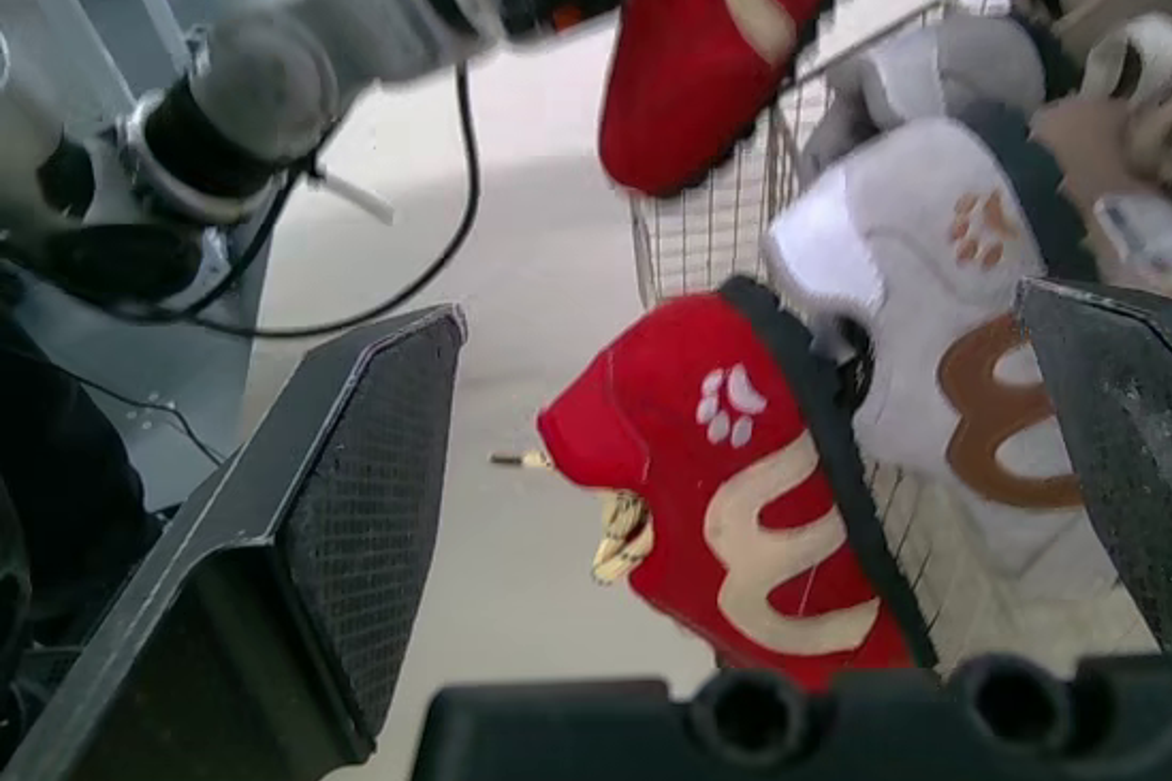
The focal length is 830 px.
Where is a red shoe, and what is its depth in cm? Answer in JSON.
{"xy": [741, 528], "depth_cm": 19.9}
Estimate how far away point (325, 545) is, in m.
0.07
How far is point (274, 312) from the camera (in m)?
0.46
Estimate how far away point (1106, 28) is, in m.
0.23
